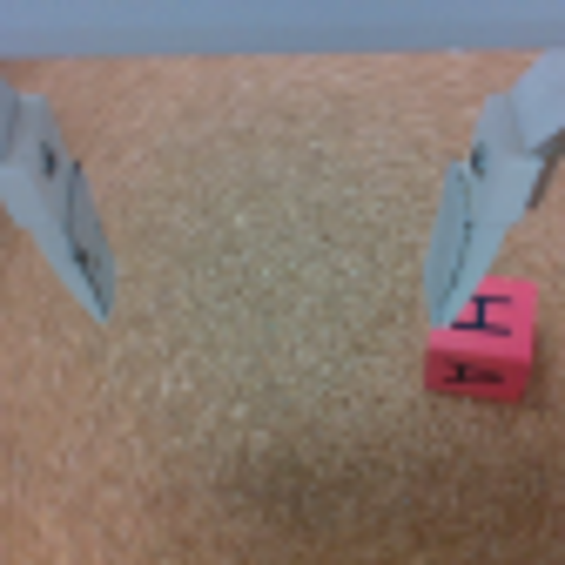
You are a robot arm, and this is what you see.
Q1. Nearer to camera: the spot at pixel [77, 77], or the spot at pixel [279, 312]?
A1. the spot at pixel [279, 312]

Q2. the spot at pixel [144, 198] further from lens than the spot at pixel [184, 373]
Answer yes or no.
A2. yes

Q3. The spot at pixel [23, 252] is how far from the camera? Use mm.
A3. approx. 332 mm

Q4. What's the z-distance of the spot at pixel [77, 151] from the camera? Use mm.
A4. approx. 368 mm

